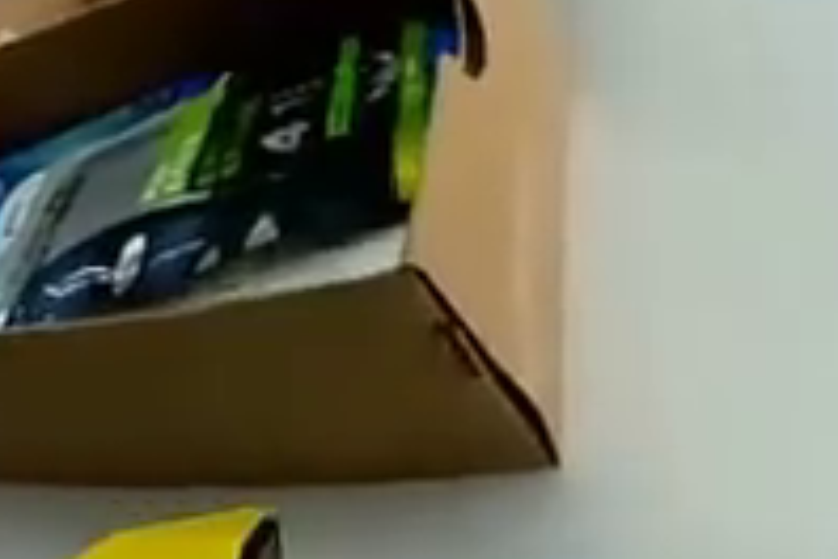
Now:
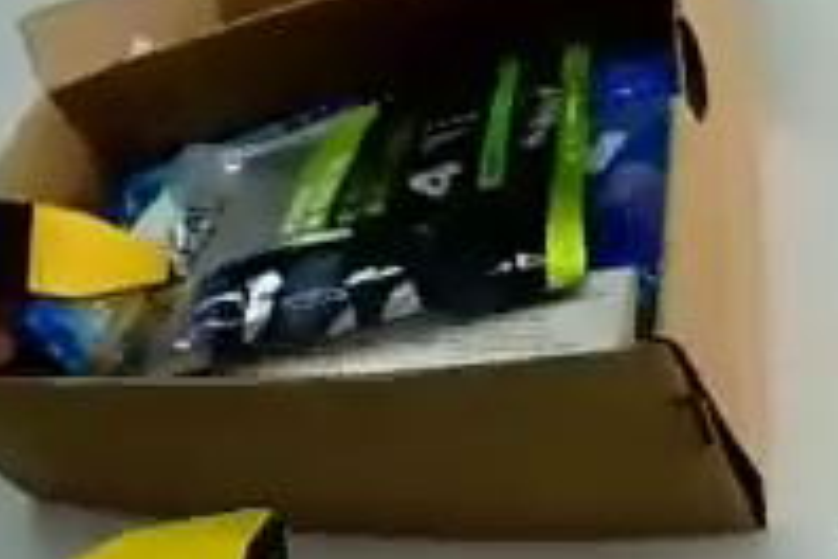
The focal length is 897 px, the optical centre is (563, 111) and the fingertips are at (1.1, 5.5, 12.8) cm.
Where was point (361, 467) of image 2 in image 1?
[174, 411]
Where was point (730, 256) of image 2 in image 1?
[513, 206]
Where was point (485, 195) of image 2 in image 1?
[332, 144]
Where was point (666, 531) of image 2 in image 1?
[466, 470]
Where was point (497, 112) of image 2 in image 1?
[340, 80]
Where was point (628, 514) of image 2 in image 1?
[425, 452]
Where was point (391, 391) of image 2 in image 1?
[190, 329]
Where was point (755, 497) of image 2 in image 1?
[542, 433]
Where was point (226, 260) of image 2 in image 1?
[91, 230]
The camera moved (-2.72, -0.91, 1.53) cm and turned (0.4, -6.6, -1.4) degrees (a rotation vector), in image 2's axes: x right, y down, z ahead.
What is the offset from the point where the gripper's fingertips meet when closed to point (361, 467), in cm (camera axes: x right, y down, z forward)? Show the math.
Match in image 1: (174, 411)
Lens distortion: too large to triangulate
Depth by eye ≈ 20.0 cm
Right of the camera ≈ -4.8 cm
Down from the camera ≈ 8.6 cm
From the fingertips = (right, down, depth) - fingertips = (-4.8, 8.6, 20.0) - (1.1, 5.5, 12.8) = (-5.9, 3.1, 7.2) cm
Would closing now pinch that exact spot? no
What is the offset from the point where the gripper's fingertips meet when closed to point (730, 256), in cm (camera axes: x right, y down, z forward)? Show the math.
Match in image 1: (513, 206)
Lens distortion: small
With the camera's turn undone = (513, 206) rotated by (-0.4, 6.6, 1.4) degrees = (614, 212)
Shift in x = 614 - 730 = -116 px
Pixels from centre = 614 - 563 = 51 px
Depth = (focal length × move right - pixels from centre × move ahead) / shift = (897 × (-2.72) - 51 × 1.53) / (-116) = (-2439.84 - 78.03) / (-116) = -2517.87 / (-116) = 21.7 cm
Right of the camera = (x - centre x) × depth / focal length = (730 - 563) × 21.7 / 897 = 4.0 cm
Down from the camera = (y - centre y) × depth / focal length = (256 - 111) × 21.7 / 897 = 3.5 cm
From the fingertips = (right, down, depth) - fingertips = (4.0, 3.5, 21.7) - (1.1, 5.5, 12.8) = (2.9, -2.0, 8.9) cm
Would closing now pinch that exact spot? no
